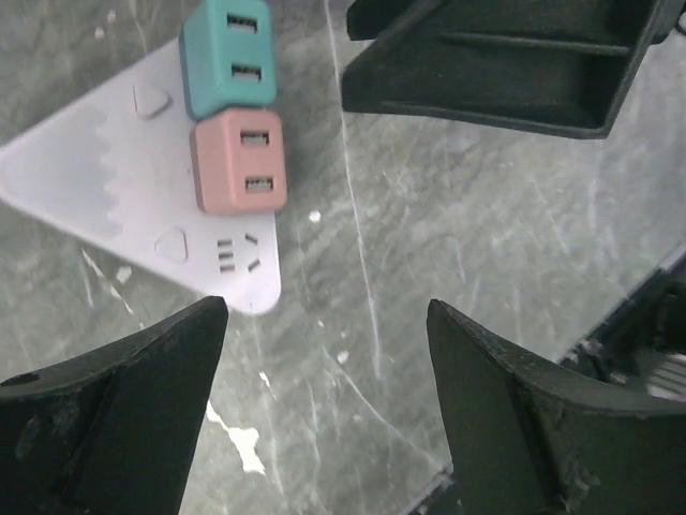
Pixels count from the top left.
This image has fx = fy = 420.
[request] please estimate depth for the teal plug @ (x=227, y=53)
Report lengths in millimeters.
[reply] 155
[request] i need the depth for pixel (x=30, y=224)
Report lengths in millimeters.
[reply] 205
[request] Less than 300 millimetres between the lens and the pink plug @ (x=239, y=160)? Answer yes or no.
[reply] yes
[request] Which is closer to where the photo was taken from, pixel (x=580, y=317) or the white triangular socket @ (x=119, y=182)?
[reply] white triangular socket @ (x=119, y=182)
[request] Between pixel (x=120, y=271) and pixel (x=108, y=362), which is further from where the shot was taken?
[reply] pixel (x=120, y=271)
